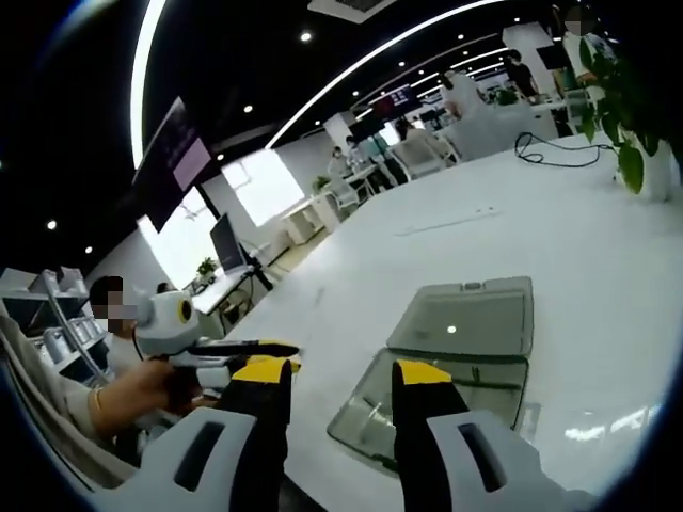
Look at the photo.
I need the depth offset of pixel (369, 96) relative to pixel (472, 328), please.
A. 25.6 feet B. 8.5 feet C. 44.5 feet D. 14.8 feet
D
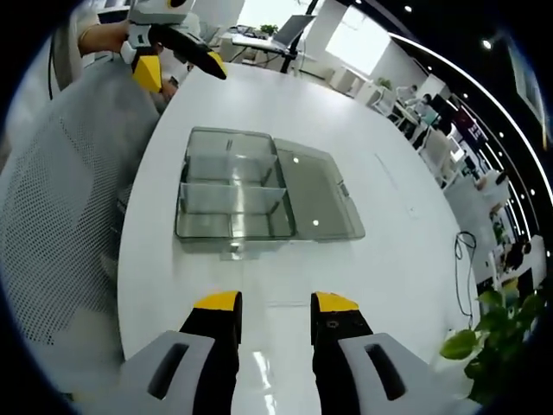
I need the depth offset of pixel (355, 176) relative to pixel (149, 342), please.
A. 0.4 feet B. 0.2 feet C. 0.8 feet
C
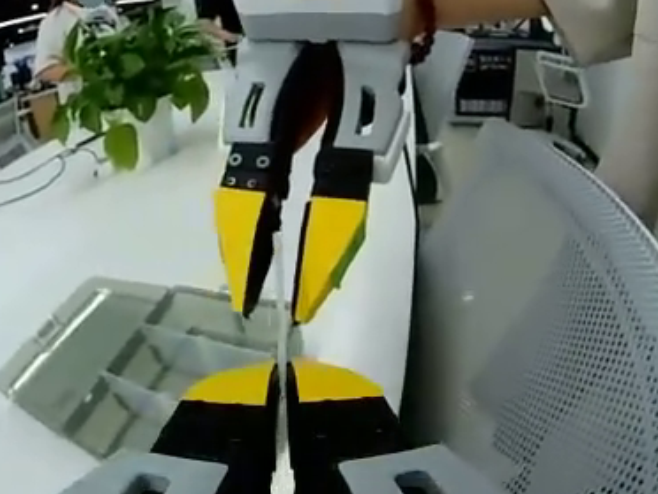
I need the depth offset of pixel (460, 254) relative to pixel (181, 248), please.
-0.4 feet.
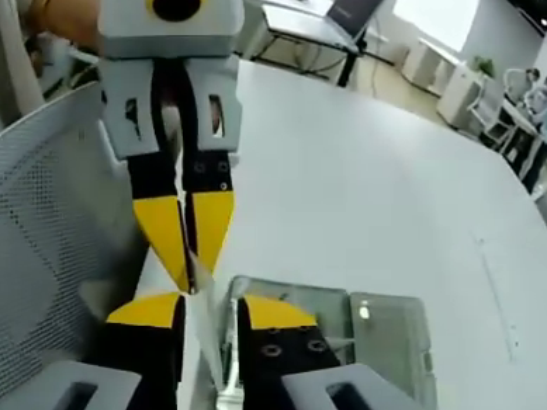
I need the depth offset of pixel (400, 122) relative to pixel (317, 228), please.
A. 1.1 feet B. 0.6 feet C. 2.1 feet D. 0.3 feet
A
